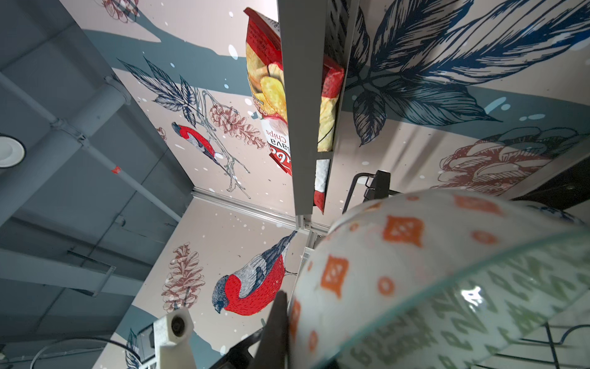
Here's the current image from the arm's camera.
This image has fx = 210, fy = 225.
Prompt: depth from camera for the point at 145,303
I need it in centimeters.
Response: 78 cm

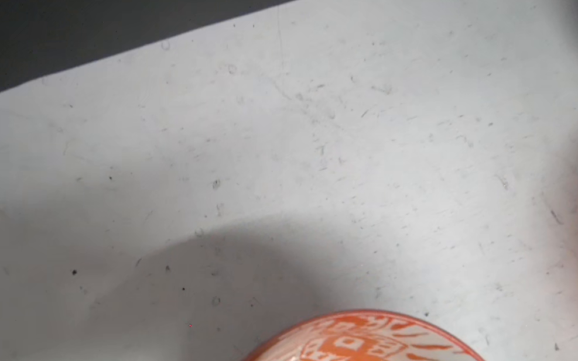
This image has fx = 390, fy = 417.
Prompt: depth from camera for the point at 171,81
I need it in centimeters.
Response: 18 cm

